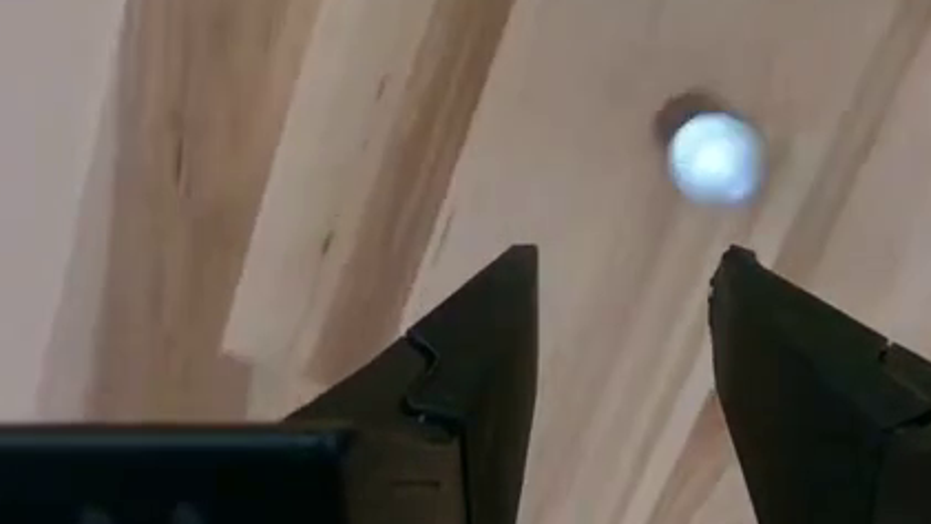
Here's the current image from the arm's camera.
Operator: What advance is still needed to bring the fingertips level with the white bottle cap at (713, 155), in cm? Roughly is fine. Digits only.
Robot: 4
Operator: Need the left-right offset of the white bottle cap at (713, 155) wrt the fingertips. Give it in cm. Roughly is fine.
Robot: 2 right
